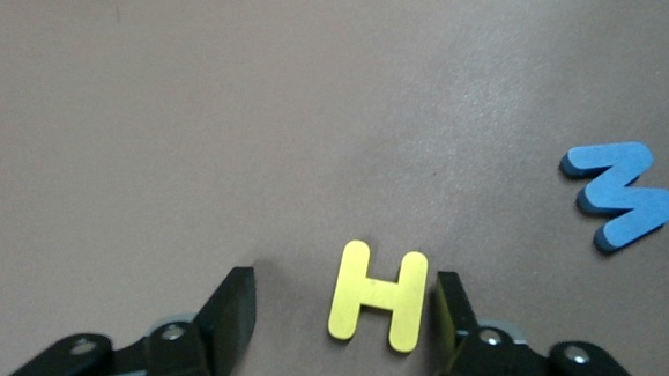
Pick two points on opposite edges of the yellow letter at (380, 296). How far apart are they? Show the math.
Real span: about 2.9 cm
Edges: (337, 288), (422, 304)
Span in pixels = sqrt((422 - 337)^2 + (304 - 288)^2) = 86 px
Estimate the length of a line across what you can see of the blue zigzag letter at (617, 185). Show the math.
Real span: about 3.5 cm
Edges: (597, 145), (642, 235)
Span in pixels = sqrt((642 - 597)^2 + (235 - 145)^2) = 101 px
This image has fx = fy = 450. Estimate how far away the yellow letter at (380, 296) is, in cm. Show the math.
Depth = focal length * real span / span in pixels = 450 * 2.9 / 86 = 15.2 cm
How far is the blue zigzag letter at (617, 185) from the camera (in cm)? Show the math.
Depth = focal length * real span / span in pixels = 450 * 3.5 / 101 = 15.6 cm
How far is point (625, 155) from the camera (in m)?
0.17
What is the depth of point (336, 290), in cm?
14.9
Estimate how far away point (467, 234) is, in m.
0.16
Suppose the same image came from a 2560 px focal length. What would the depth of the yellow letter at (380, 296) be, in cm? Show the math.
Depth = focal length * real span / span in pixels = 2560 * 2.9 / 86 = 86.3 cm
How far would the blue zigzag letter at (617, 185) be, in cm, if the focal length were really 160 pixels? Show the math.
Depth = focal length * real span / span in pixels = 160 * 3.5 / 101 = 5.5 cm
